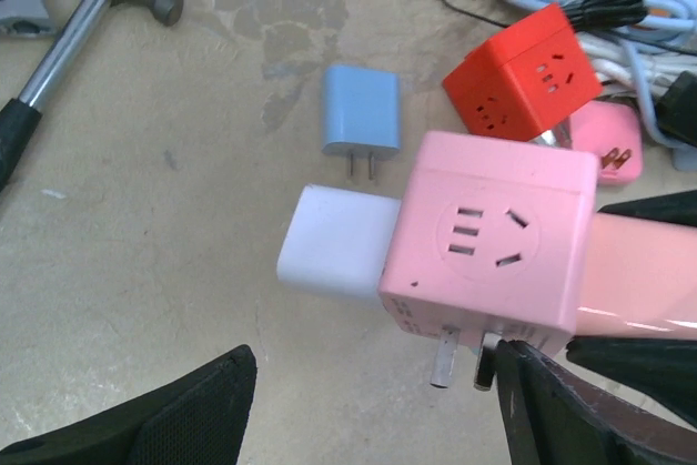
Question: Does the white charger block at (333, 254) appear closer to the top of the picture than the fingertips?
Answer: yes

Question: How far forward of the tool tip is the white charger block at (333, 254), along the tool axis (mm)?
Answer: 31

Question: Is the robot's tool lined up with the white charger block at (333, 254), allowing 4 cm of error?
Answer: yes

